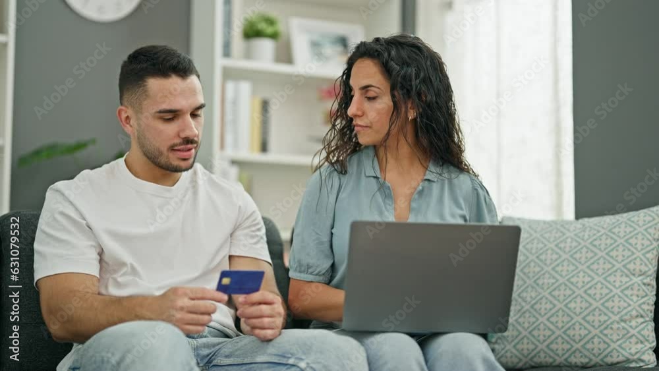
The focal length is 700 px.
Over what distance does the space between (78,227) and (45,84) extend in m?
1.74

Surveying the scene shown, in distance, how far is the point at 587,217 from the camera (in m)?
2.26

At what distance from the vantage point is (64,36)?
10.1ft

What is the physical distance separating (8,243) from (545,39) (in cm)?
192

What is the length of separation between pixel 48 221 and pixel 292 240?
582mm

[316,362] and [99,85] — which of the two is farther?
[99,85]

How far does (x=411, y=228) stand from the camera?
4.27 ft

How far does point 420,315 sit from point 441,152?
0.54 meters

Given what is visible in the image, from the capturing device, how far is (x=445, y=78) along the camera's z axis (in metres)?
1.81

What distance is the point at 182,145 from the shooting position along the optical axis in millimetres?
1681

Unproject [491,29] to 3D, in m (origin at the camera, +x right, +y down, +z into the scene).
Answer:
(0.67, -0.64, 2.90)

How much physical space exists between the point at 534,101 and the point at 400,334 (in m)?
1.50

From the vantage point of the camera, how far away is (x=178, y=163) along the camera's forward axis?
168 centimetres

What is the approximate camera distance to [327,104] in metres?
3.40

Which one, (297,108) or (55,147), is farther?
(297,108)

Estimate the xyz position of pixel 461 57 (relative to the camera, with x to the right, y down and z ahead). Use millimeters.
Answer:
(579, -560, 3078)

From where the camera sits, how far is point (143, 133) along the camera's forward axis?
169 cm

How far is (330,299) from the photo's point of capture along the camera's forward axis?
1573mm

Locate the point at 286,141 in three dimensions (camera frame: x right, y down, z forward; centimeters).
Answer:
(-20, -21, 339)

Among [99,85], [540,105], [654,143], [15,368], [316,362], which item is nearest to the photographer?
[316,362]

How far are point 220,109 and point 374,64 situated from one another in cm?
143

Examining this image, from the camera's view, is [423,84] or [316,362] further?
[423,84]

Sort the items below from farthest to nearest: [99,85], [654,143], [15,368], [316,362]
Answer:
[99,85] → [654,143] → [15,368] → [316,362]
